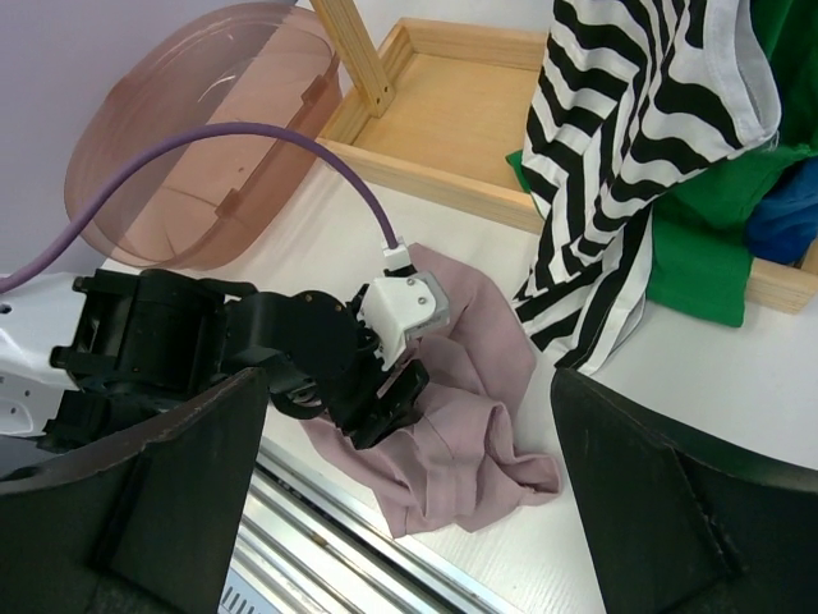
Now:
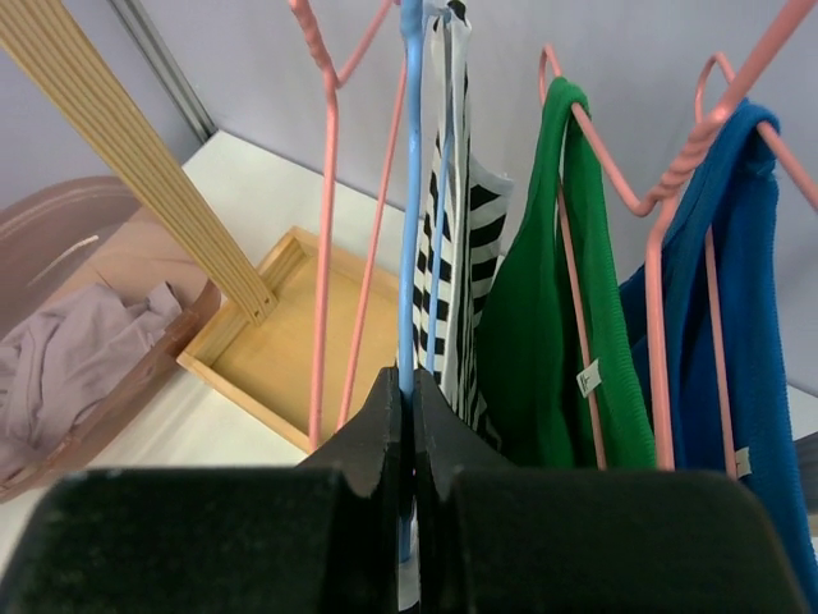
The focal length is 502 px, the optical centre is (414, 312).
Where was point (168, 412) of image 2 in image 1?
[309, 203]
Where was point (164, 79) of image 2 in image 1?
out of view
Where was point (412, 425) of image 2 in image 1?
on the gripper
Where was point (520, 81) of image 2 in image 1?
out of view
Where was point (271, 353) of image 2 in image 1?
[397, 136]
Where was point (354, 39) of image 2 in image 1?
out of view
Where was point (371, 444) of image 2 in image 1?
on the gripper
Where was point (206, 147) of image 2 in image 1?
out of view
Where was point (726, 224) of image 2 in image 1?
out of view
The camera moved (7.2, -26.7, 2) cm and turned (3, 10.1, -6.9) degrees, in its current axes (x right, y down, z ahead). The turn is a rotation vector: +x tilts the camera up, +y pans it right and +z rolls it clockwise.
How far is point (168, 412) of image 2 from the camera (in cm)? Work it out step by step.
Match in image 1: (309, 203)
Lens distortion: small
With the camera's turn undone = (309, 203) rotated by (-3, -10.1, 6.9) degrees = (227, 208)
Parallax in y = 208 - 412 = -204 px
Pixels from centre = 208 - 312 = -104 px
Depth = (focal length * move down - pixels from centre * move ahead) / parallax = (502 * (-26.7) - (-104) * 2) / (-204) = (-13403.4 - (-208)) / (-204) = -13195.4 / (-204) = 64.7 cm
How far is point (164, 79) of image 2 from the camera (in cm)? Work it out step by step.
Match in image 1: out of view, so can't triangulate
Depth: about 78.5 cm
